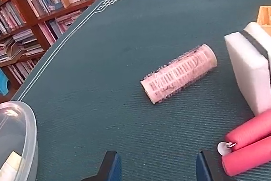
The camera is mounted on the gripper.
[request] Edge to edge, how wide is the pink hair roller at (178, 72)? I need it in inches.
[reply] ~0.9 in
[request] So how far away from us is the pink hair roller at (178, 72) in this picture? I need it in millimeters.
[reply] ~201 mm
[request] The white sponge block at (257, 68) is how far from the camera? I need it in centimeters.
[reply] ~12.1 cm
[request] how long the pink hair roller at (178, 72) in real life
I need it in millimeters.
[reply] ~69 mm
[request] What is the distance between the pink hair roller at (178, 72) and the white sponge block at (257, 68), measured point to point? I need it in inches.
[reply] ~3.4 in
